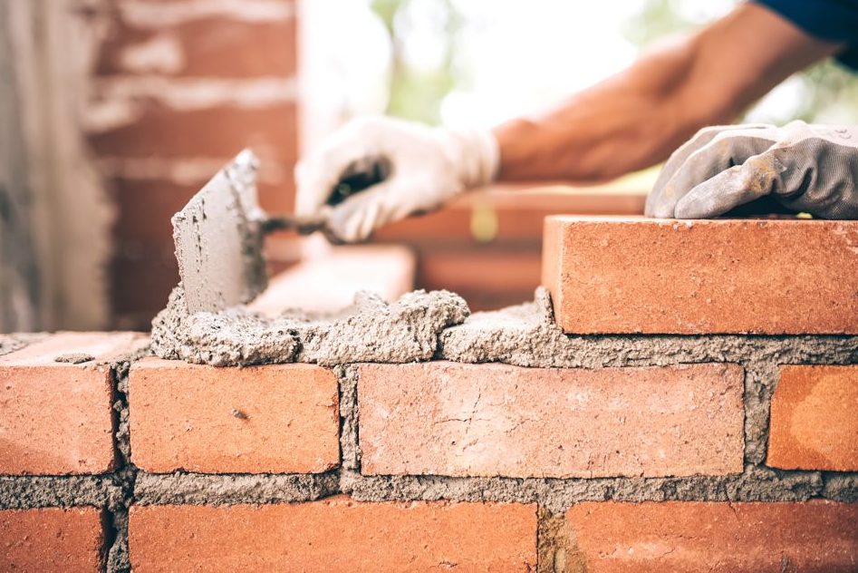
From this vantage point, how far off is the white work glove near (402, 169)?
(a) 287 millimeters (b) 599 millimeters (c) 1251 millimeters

b

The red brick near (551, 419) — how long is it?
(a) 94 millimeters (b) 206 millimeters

b

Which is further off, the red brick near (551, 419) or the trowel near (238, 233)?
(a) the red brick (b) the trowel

b

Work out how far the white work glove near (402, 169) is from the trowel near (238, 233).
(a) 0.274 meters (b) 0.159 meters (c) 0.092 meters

b

